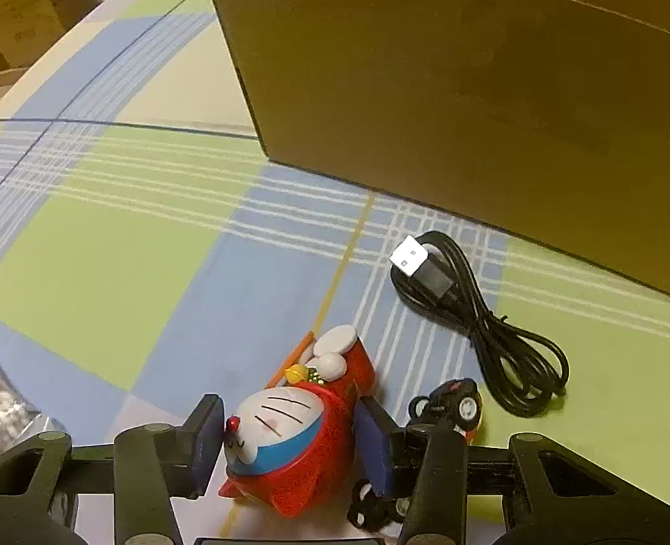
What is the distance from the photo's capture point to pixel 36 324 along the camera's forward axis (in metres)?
0.229

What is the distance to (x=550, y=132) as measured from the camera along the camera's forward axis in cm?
16.9

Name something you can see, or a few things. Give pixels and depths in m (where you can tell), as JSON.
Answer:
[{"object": "coiled black cable", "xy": [503, 337]}, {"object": "table", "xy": [98, 266], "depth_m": 0.248}, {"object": "large open cardboard box", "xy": [516, 92], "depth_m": 0.163}, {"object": "small black toy car", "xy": [445, 407], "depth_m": 0.160}]

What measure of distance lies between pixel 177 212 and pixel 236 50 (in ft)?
0.328

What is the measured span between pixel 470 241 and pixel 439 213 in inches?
0.91

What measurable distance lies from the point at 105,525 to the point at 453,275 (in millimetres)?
182

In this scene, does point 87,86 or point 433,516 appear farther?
point 87,86

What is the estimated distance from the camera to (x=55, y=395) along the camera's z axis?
204 millimetres

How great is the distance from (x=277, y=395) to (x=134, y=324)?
0.421 feet

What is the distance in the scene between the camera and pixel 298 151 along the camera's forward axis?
259 millimetres

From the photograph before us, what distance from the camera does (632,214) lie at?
0.177 m

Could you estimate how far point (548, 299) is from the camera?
0.209m

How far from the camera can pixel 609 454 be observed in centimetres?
16.4

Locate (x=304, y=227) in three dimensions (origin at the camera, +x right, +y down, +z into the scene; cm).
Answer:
(-1.5, -2.3, 24.7)

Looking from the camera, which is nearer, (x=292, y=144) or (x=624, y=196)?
(x=624, y=196)

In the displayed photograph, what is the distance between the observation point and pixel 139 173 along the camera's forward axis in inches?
11.39

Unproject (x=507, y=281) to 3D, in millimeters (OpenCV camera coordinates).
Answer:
(82, 4, 217)

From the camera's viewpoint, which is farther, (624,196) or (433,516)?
(624,196)
